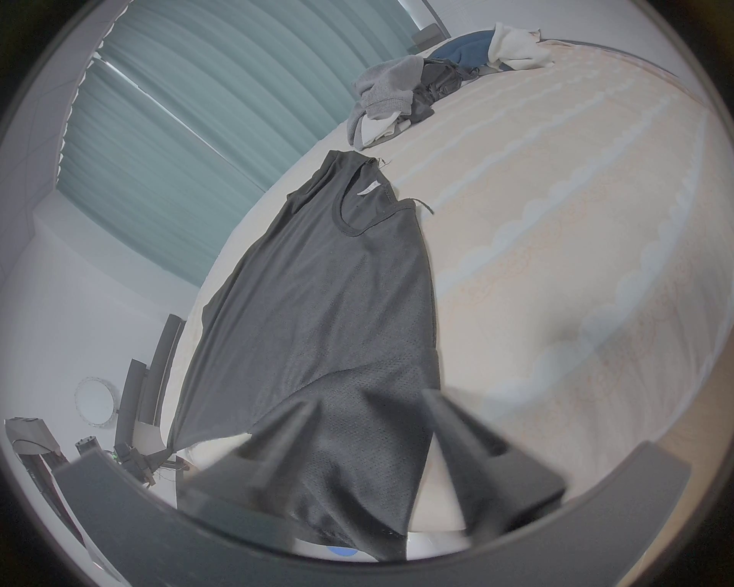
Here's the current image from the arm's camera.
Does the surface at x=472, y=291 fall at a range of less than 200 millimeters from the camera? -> yes
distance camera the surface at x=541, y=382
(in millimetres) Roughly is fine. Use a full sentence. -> The surface at x=541, y=382 appears at a camera distance of 67 millimeters.
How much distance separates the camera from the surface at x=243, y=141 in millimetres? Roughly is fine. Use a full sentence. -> Looking through the camera, the surface at x=243, y=141 is about 1097 millimeters away.
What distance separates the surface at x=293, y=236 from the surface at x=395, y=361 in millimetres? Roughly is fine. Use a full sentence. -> The surface at x=395, y=361 lies at a distance from the surface at x=293, y=236 of about 277 millimeters.
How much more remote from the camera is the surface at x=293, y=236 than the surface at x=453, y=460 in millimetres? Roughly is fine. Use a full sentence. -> The distance from the camera to the surface at x=293, y=236 exceeds that to the surface at x=453, y=460 by 248 millimeters.
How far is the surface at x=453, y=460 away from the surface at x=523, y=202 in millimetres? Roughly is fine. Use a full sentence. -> As the crow flies, the surface at x=453, y=460 to the surface at x=523, y=202 is 161 millimeters.
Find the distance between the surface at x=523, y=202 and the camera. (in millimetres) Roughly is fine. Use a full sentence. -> The distance from the camera to the surface at x=523, y=202 comes out to 110 millimeters.
